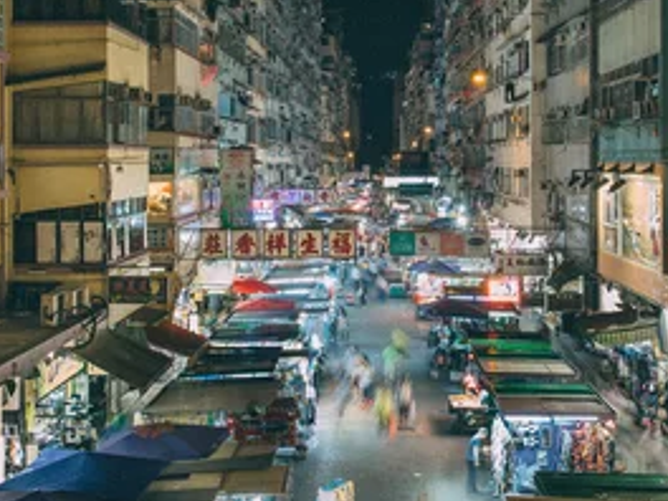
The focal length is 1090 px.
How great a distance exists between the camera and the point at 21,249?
28656mm

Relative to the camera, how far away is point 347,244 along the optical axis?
3156cm

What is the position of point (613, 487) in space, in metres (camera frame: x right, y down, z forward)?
(4.81, 4.06, 18.80)

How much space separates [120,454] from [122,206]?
11355mm

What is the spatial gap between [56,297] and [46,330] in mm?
1208

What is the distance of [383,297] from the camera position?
76.1m

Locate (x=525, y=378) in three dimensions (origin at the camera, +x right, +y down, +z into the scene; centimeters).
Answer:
(472, 314, 2695)

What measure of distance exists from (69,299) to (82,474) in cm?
964

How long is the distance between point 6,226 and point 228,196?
61.5 ft

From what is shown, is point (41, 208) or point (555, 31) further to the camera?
point (555, 31)

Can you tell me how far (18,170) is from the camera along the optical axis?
28.7m

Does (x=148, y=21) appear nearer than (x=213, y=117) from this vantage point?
Yes

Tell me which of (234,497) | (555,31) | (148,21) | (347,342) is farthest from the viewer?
(347,342)

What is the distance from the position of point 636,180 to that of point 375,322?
3120 centimetres

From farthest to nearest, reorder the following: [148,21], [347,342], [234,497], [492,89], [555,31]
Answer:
[492,89] > [347,342] > [555,31] > [148,21] > [234,497]

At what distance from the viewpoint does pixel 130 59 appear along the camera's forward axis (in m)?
31.4

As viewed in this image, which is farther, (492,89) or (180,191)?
(492,89)

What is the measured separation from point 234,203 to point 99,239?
57.8 feet

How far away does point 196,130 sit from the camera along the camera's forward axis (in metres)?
41.5

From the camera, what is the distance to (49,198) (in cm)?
2874

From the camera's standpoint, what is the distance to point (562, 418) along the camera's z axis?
2409 cm

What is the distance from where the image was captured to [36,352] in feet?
73.1

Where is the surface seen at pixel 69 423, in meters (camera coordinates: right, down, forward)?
(-6.73, 4.40, 28.17)
